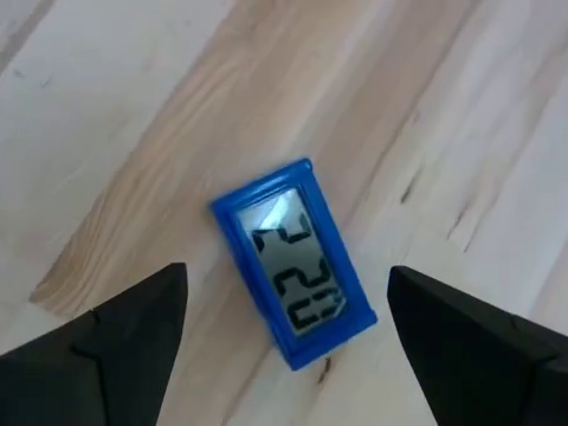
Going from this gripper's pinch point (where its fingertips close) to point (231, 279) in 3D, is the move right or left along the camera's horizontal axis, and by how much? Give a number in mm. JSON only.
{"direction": "left", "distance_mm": 20}

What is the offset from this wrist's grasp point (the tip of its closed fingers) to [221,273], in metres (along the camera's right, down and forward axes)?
(-0.023, 0.002, 0.021)

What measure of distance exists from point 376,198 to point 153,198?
3.26 inches

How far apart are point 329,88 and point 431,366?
0.324ft

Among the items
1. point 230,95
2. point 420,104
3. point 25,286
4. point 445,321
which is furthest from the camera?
point 420,104

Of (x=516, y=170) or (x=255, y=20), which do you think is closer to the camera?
(x=255, y=20)

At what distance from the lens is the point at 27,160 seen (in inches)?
4.34

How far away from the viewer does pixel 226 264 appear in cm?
13.1

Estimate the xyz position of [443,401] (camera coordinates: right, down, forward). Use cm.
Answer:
(3.4, 4.0, 8.3)

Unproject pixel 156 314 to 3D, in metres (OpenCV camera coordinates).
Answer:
(-0.027, 0.021, 0.078)

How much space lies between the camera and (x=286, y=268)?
13.0 cm

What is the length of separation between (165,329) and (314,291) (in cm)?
6.1

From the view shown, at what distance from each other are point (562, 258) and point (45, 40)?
0.727 ft

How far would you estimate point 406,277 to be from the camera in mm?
99

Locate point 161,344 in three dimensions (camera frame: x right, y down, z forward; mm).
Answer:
(-27, 29, 82)

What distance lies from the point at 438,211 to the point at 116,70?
130 millimetres

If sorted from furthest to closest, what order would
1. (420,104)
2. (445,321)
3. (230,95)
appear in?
(420,104) → (230,95) → (445,321)

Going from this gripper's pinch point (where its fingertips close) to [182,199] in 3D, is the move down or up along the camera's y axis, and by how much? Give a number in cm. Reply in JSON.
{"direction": "up", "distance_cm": 2.4}

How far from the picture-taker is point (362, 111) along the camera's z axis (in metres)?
0.147

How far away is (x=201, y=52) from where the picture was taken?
127mm

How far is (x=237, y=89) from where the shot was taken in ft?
0.431

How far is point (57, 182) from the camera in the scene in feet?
0.371

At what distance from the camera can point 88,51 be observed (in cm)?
11.6

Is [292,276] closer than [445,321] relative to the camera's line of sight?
No

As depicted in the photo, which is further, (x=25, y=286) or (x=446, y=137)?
(x=446, y=137)

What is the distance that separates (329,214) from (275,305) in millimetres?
36

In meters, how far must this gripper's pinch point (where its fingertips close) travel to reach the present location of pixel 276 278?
0.020
